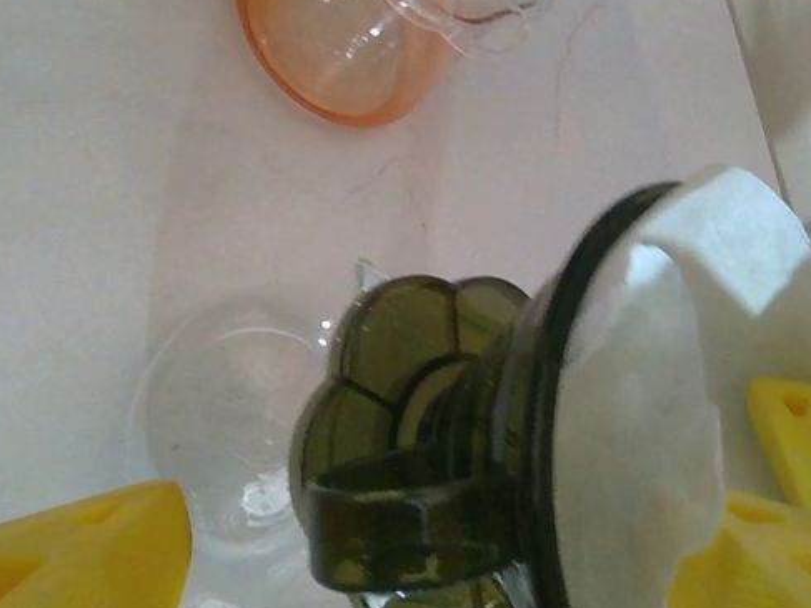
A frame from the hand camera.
Which direction, right or left in the image, do you nudge the dark olive dripper @ (428, 423) to move it nearer the white coffee filter @ (661, 390)?
A: right B: left
Answer:
A
Reading the image from right to left, which do you come to first, the dark olive dripper @ (428, 423) or the white coffee filter @ (661, 390)?
A: the dark olive dripper B: the white coffee filter
Answer:
B
If the white coffee filter @ (661, 390) were perfectly sharp in this shot, would any blur on the dark olive dripper @ (428, 423) come from it being in front of the focus or behind the focus?
A: in front of the focus B: behind the focus
Answer:
B
